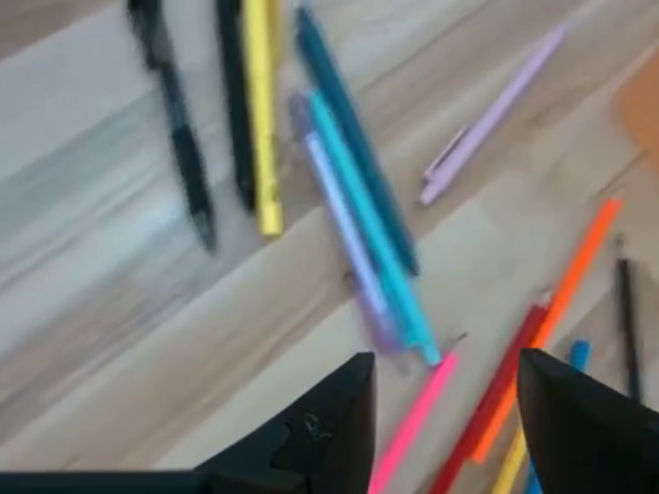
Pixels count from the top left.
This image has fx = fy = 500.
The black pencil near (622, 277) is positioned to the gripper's right.
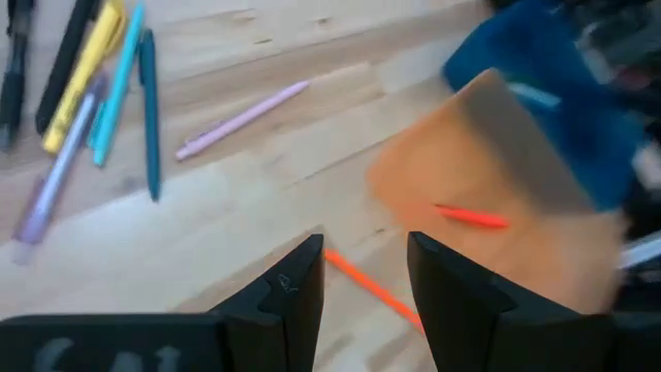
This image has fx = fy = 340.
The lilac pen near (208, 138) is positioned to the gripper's left.
